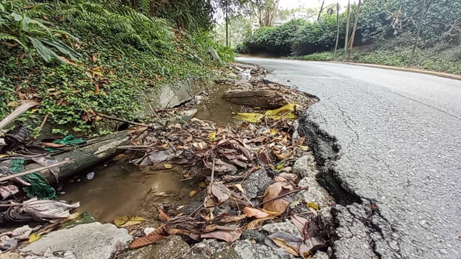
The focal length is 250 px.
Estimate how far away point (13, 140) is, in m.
1.21
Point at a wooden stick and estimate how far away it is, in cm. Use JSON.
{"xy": [282, 196], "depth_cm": 99.5}
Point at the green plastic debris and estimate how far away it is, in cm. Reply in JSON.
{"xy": [34, 182], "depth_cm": 105.7}
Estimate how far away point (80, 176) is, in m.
1.33
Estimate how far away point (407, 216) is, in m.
0.83
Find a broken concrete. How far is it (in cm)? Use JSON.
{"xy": [85, 240], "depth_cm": 85.0}
